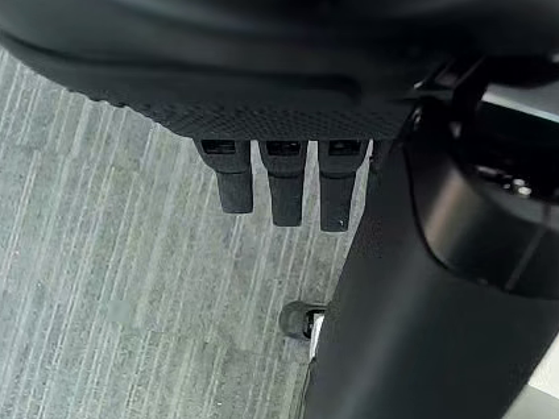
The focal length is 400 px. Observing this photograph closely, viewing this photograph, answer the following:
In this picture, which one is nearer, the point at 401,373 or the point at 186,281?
the point at 401,373

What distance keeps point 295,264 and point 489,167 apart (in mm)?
552

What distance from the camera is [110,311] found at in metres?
0.601

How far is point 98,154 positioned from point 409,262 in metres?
0.631

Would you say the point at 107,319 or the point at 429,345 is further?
the point at 107,319

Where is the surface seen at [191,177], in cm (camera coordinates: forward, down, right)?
(61.1, -4.8, -12.9)

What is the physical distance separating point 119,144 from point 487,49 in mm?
630

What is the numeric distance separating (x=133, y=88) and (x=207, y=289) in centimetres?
55.9

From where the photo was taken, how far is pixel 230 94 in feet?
0.203

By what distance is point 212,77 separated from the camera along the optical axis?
5.8cm

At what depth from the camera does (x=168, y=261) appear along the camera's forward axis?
603 millimetres

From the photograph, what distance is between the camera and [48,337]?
0.601m

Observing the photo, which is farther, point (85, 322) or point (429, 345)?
point (85, 322)

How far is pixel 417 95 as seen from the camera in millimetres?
60

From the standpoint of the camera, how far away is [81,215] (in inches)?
24.06

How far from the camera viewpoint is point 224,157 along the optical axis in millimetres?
135

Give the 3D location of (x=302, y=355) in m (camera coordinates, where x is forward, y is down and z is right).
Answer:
(0.593, 0.217, 0.035)
